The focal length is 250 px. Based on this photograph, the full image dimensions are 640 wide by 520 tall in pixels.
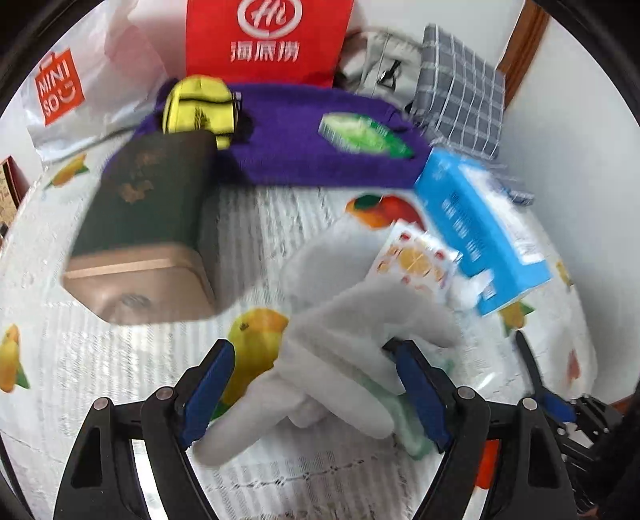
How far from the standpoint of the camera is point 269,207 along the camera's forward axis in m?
0.191

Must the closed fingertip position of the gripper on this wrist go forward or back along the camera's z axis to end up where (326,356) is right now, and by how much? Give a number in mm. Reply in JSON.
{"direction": "back", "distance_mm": 23}

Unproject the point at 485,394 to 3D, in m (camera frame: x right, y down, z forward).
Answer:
(0.132, 0.091, 0.143)

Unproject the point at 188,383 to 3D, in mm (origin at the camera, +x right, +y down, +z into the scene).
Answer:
(-46, 38, 74)

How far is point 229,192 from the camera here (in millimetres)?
190

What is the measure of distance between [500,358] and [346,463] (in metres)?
0.156

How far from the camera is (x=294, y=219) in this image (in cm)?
18.8

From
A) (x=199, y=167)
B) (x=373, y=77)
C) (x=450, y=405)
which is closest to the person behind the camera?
(x=450, y=405)

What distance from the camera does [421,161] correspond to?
218mm

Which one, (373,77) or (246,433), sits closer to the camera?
(246,433)

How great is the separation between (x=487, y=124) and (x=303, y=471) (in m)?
0.588

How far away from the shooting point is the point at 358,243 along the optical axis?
188 mm

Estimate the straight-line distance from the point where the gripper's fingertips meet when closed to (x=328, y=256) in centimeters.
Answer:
6.9

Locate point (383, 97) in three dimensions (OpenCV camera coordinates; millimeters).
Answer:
(112, -299, 315)

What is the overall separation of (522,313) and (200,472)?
12.24 inches

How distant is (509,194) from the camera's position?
0.294 m

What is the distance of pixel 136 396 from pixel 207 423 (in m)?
0.071

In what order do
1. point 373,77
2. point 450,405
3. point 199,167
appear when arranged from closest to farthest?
point 450,405 < point 199,167 < point 373,77

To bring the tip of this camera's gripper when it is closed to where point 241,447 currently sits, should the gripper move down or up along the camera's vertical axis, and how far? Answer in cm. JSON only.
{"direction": "down", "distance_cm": 4.4}

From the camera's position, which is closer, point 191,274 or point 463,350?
point 191,274

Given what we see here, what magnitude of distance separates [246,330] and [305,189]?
132 mm

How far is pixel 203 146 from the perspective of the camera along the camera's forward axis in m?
0.128

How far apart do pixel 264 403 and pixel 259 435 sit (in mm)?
18

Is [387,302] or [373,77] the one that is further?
[373,77]

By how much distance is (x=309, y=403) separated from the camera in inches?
4.14

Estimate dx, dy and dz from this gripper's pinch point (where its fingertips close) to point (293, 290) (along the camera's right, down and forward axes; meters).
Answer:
(-0.014, -0.027, 0.028)

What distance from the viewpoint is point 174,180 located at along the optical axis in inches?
4.17
